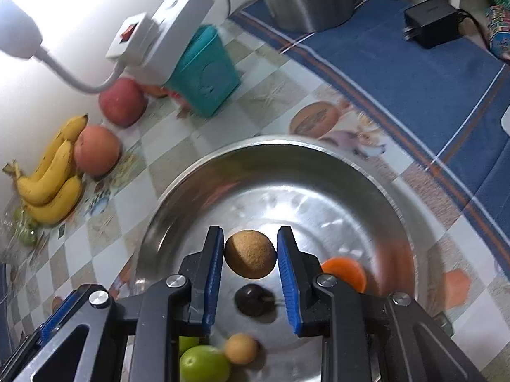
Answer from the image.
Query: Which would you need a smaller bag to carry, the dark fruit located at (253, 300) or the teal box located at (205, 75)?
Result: the dark fruit
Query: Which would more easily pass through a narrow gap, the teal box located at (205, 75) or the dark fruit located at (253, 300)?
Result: the dark fruit
